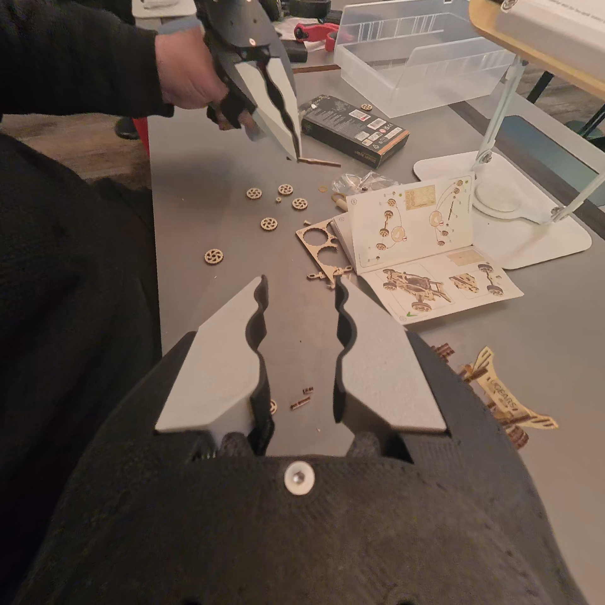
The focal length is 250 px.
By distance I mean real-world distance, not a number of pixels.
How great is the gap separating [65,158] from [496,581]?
214.8 cm

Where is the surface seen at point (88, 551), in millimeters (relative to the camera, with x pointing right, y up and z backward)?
(-34, -40, -41)

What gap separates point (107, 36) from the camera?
26.7 cm

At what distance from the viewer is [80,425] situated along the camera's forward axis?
7.56 inches

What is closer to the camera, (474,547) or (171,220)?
(474,547)

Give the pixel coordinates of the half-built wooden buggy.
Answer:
[497,393]

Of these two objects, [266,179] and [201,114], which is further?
[201,114]

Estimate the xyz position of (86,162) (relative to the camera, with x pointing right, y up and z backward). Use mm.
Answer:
(-1219, 790, -1435)

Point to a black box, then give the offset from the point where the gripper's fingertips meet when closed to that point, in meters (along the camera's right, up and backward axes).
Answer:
(353, 131), offset (0.082, 0.261, -0.257)

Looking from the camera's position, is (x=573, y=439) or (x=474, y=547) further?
(x=573, y=439)

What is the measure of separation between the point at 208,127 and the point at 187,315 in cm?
36.6

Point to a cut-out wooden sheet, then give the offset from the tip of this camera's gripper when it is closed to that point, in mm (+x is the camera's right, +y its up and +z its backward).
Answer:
(319, 242), offset (21, 62, -175)

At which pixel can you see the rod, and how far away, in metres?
[319,161], 0.380 metres

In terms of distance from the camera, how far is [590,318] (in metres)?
0.28

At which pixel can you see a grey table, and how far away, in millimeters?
(229, 157), 407 millimeters

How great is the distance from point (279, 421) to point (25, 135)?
94.05 inches

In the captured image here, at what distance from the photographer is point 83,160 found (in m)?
1.44

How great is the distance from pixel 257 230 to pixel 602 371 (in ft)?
1.33

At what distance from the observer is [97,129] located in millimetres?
1589

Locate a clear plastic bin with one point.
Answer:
[422,62]

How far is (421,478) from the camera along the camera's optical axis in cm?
5.0

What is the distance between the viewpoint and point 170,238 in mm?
320

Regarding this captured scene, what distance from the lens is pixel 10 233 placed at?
0.16 metres
